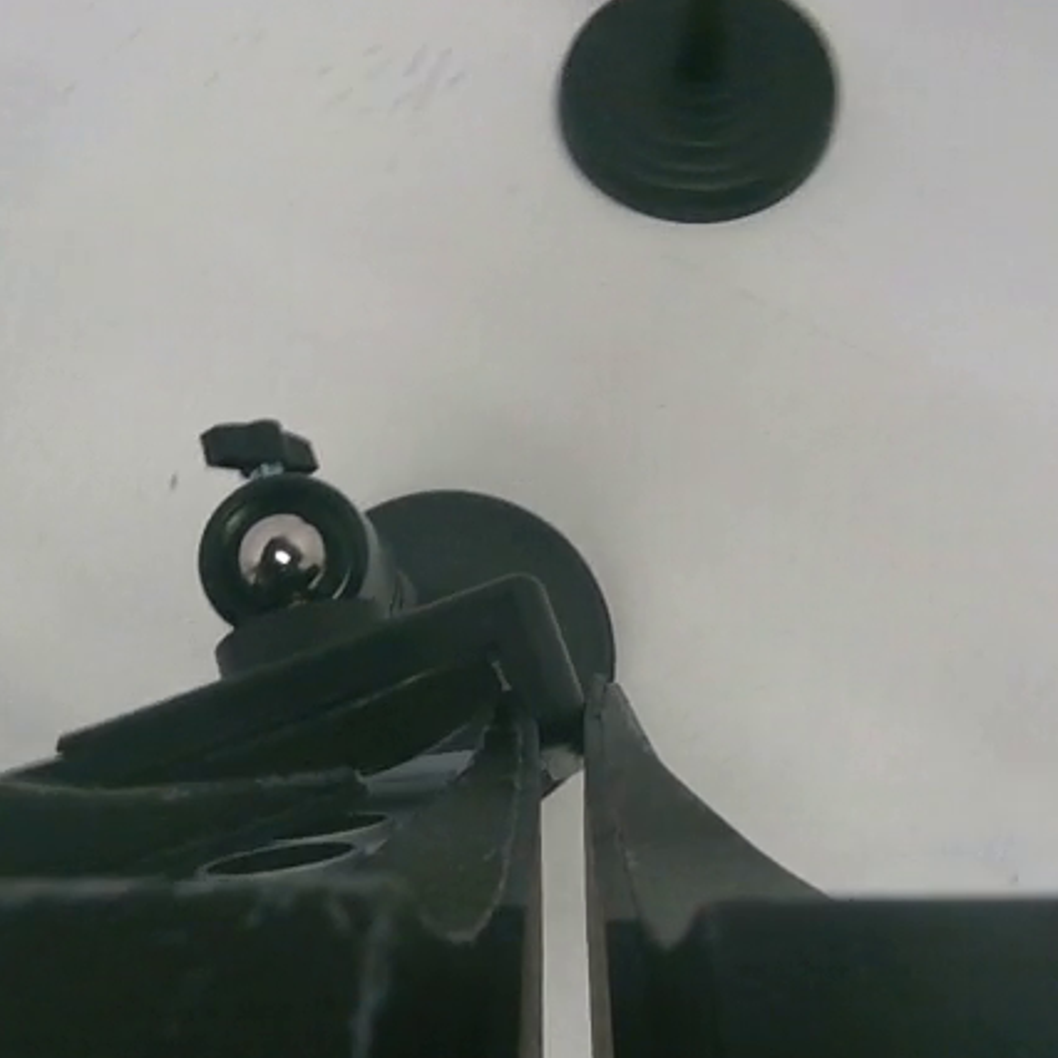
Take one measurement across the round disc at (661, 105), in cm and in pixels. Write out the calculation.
Physical span: about 10.8 cm
Opposite edges: (560, 105), (835, 105)
Span in pixels = 835 - 560 = 275 px
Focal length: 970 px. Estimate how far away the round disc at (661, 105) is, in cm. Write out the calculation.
Distance = focal length * physical span / span in pixels = 970 * 10.8 / 275 = 38.1 cm
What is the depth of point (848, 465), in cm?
34.6
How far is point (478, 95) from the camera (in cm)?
40.0
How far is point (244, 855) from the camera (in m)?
0.113
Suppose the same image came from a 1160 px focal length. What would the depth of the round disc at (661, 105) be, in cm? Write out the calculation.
Distance = focal length * physical span / span in pixels = 1160 * 10.8 / 275 = 45.6 cm
